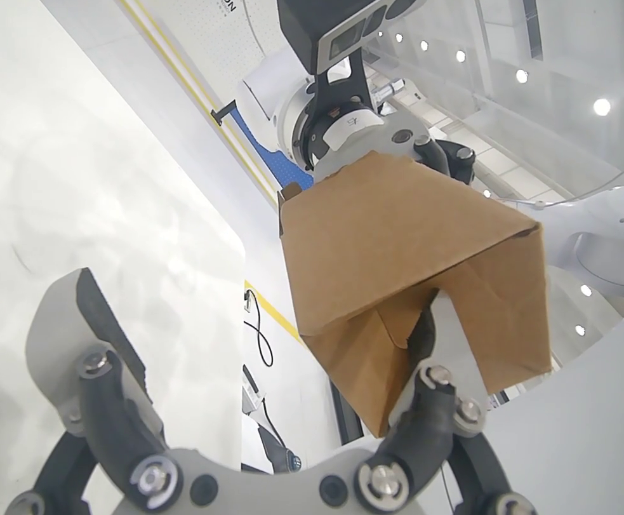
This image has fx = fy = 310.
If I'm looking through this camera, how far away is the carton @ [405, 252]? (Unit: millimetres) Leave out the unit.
109
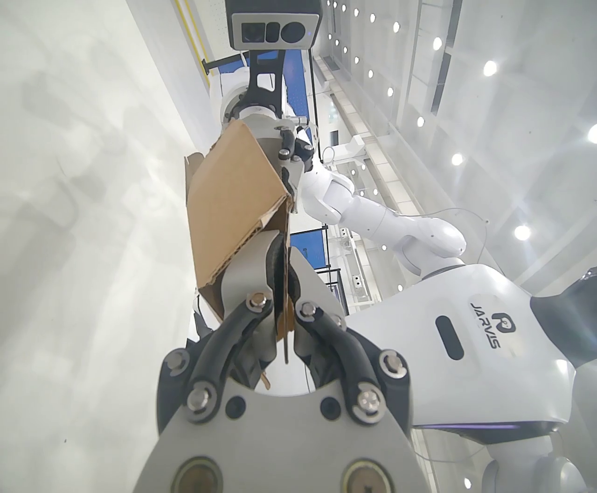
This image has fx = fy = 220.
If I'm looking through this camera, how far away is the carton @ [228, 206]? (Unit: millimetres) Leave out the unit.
110
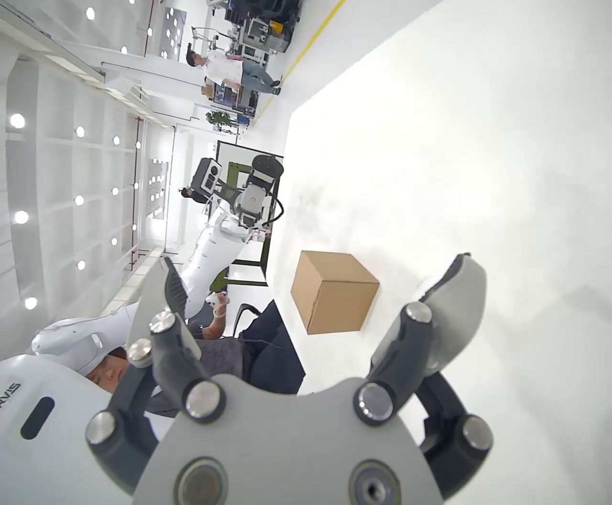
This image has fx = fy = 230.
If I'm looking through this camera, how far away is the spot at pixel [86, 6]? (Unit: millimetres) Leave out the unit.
3565
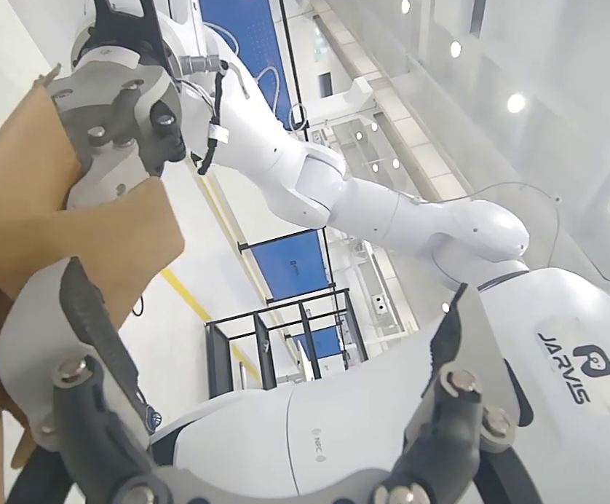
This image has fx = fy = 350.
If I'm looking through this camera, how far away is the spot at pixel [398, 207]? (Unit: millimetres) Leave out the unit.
533
